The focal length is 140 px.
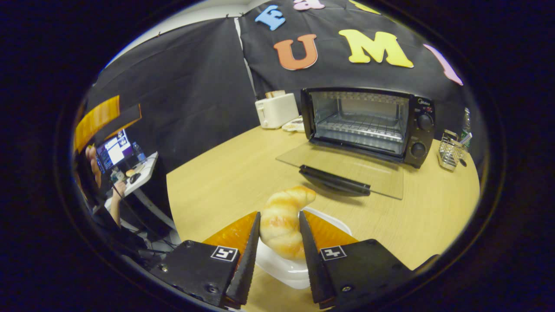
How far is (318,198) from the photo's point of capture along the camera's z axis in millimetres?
249

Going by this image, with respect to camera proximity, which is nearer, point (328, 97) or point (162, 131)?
point (328, 97)

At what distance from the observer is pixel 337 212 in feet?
0.689

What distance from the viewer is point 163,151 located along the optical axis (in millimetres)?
742

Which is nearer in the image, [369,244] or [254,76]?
[369,244]

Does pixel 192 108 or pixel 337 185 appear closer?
pixel 337 185

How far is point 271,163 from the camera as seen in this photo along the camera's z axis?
39.2cm

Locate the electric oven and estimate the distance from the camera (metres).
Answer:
(366, 123), 0.411 metres

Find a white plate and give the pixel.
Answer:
(282, 268)

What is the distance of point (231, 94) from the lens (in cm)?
80.9

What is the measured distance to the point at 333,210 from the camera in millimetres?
216

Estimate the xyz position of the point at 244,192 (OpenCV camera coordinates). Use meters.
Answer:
(-0.079, 0.088, 0.304)

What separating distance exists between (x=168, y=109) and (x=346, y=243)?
1188 millimetres

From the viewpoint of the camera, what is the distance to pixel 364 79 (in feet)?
1.558

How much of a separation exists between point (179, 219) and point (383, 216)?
0.438m

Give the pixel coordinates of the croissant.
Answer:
(282, 221)

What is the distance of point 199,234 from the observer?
208mm

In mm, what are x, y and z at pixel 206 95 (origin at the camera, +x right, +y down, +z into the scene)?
(-516, -511, 793)

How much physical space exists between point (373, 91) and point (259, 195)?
14.58 inches

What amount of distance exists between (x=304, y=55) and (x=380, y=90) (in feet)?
2.092
